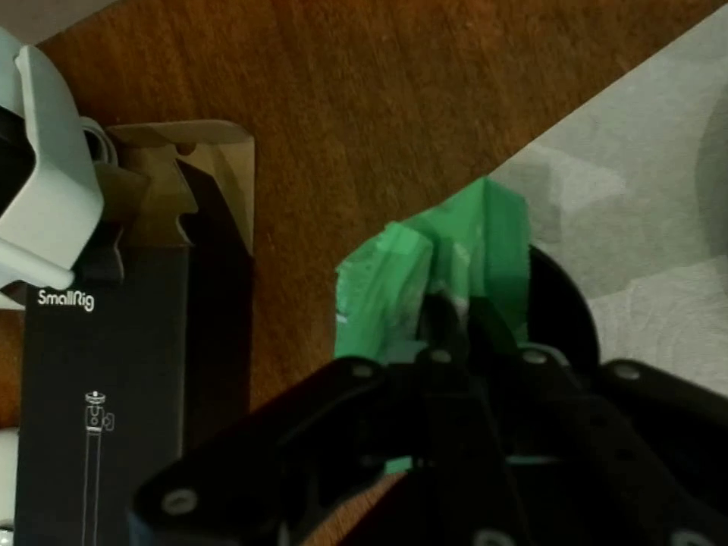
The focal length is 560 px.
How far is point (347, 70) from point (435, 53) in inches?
1.81

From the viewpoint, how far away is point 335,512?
0.367ft

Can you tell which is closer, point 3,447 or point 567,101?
point 567,101

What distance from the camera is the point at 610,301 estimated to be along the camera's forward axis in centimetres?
25.3

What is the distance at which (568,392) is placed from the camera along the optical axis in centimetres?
11.0

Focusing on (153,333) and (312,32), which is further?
(312,32)

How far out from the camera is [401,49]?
0.285 meters

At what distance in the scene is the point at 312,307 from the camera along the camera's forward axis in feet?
0.948

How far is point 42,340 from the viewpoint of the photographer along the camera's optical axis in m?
0.246

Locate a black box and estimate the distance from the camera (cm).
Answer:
(105, 364), 23.8 cm

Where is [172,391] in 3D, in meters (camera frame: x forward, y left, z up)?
(0.231, 0.080, -0.050)

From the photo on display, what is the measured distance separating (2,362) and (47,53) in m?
0.191

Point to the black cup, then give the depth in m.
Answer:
(563, 307), 0.177 m

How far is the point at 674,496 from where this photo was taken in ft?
0.254

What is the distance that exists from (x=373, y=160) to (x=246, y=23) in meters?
0.109

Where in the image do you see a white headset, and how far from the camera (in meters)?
(52, 190), 0.210 meters

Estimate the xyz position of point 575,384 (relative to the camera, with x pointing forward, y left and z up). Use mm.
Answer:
(116, -44, -23)

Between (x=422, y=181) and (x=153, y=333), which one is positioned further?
(x=422, y=181)

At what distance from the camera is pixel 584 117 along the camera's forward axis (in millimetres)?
262

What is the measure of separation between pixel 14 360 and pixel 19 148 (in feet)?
0.538
